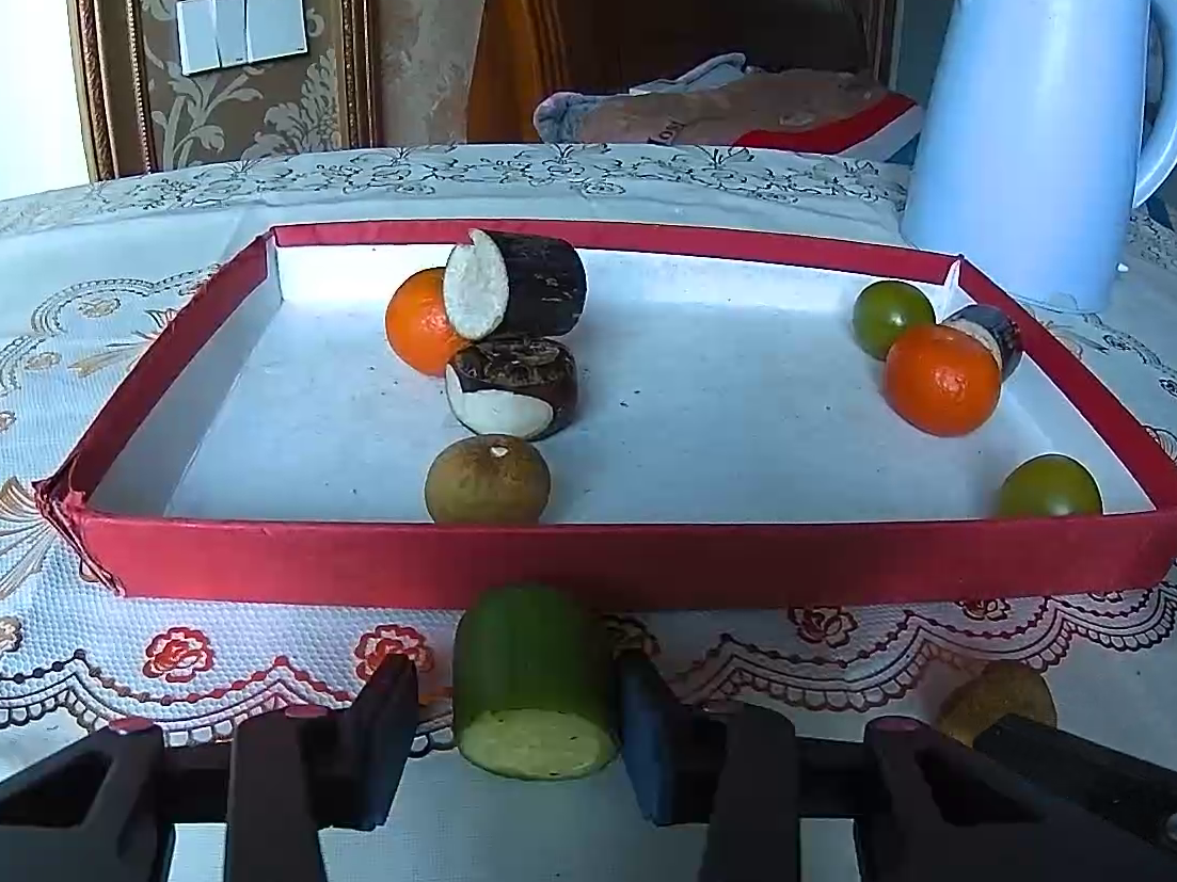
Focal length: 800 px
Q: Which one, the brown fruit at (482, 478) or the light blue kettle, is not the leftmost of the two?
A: the light blue kettle
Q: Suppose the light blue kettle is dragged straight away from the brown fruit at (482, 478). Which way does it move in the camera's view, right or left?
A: right
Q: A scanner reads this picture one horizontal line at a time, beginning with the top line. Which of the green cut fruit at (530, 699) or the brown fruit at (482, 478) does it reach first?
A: the brown fruit
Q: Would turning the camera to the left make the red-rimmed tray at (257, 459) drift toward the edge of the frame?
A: no
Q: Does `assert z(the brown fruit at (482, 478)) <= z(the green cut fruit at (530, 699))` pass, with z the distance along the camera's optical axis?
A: no
